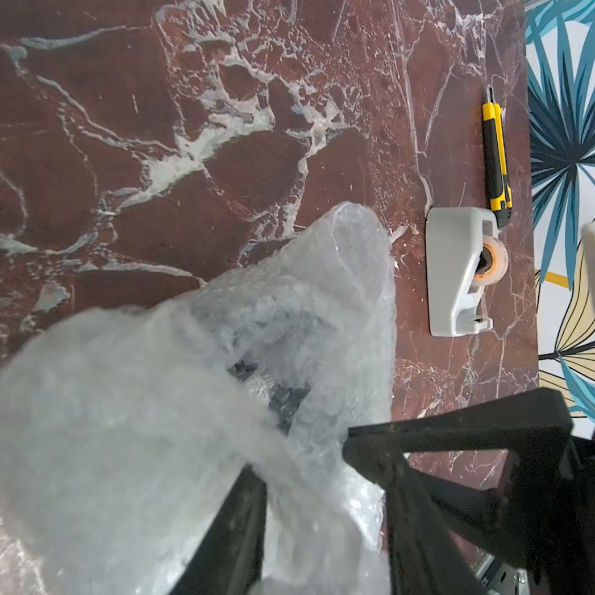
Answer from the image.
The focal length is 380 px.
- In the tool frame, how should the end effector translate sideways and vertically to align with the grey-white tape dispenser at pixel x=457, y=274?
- 5 in right; 4 in down
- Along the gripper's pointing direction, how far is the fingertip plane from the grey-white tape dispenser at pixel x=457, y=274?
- 10 in
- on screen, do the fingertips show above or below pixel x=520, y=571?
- above
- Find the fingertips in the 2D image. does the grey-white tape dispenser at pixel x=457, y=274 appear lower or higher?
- higher
